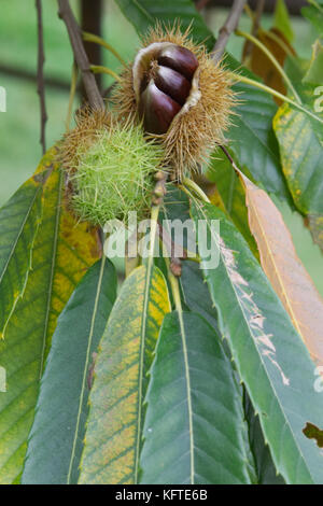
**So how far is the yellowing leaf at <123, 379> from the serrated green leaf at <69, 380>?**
0.041 m.

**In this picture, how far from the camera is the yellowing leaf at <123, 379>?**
0.437 m.

